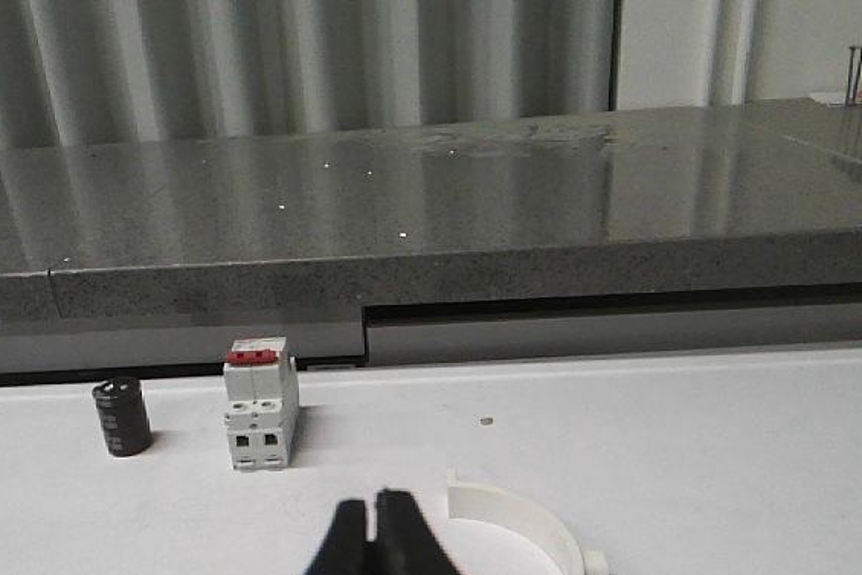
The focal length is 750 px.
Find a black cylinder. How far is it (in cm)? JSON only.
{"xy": [118, 397], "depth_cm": 48.7}
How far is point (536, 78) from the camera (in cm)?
106.8
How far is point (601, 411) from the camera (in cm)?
51.5
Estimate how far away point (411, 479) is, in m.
0.46
